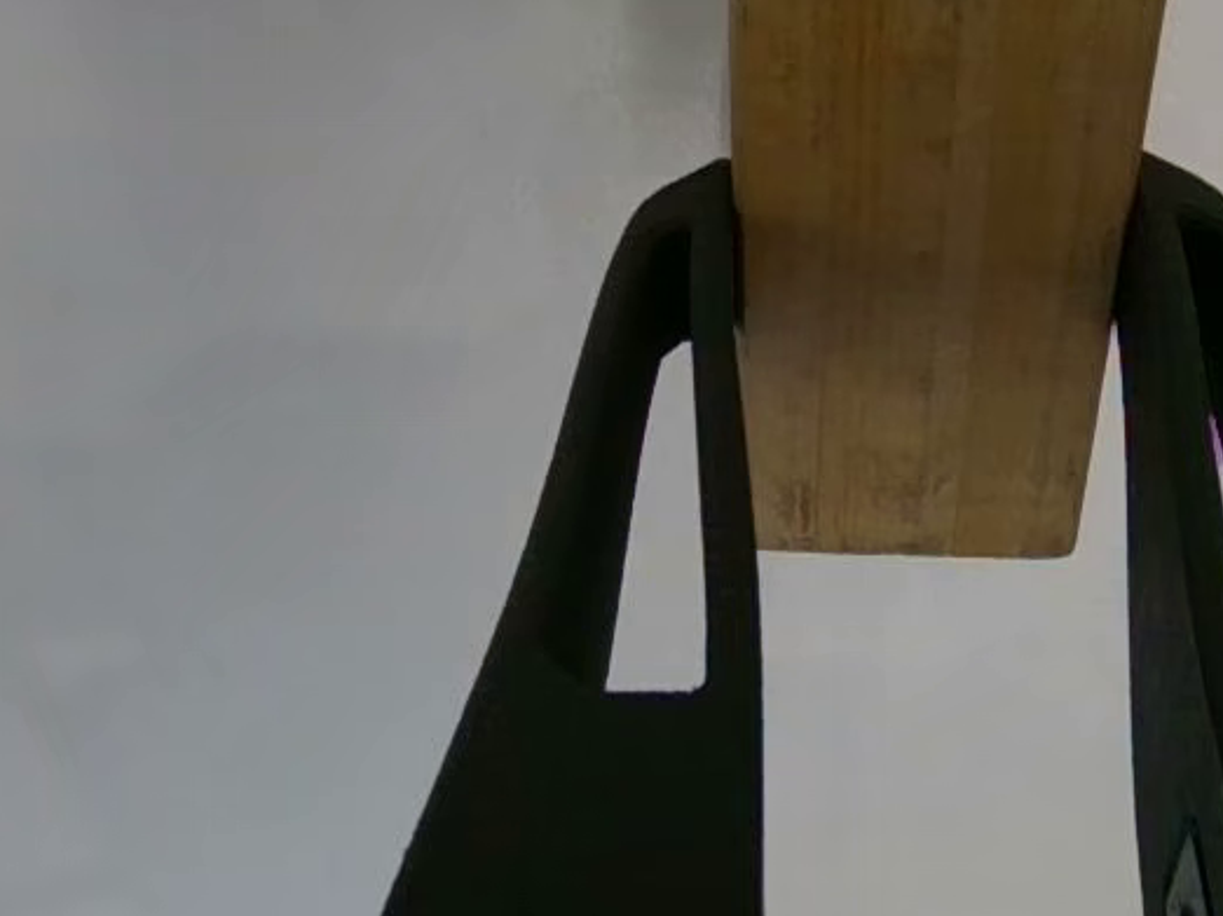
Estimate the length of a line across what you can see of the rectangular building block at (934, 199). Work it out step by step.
Physical size ≈ 3.1 cm
Edge pixels: (736, 196), (1127, 203)
Size in the image = sqrt((1127 - 736)^2 + (203 - 196)^2) = 391 px
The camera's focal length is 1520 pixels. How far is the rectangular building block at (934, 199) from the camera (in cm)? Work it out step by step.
Depth = focal length * physical size / size in the image = 1520 * 3.1 / 391 = 12.1 cm
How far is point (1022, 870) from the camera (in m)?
0.26
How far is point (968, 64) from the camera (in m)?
0.11
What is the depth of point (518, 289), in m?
0.19
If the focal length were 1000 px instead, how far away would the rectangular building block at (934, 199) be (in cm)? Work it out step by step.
Depth = focal length * physical size / size in the image = 1000 * 3.1 / 391 = 7.9 cm
